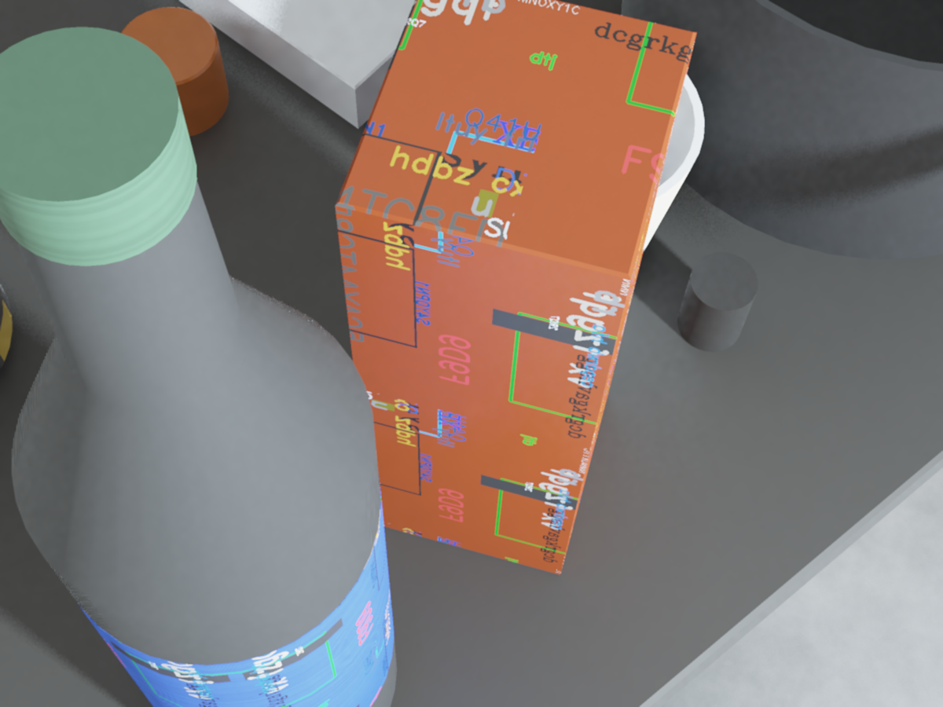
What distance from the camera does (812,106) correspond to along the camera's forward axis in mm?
475

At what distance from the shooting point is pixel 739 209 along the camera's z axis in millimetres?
545

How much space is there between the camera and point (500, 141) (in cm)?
32.3

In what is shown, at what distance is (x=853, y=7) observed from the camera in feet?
1.955

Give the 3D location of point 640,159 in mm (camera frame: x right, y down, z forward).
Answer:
(38, -44, 322)

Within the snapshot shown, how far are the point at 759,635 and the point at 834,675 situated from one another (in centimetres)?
6.9

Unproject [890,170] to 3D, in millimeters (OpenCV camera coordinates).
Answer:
(143, -63, 491)

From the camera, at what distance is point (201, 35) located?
544 mm

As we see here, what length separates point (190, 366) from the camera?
0.799ft

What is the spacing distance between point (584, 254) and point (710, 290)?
0.200 meters

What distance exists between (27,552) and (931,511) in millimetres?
972

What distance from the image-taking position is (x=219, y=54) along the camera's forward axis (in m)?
0.548

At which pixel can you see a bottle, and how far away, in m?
(181, 408), 0.252 m

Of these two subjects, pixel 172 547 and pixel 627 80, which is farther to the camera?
pixel 627 80

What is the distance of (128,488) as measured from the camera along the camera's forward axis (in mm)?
263

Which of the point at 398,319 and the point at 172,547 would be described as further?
the point at 398,319

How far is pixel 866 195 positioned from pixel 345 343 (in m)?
0.193
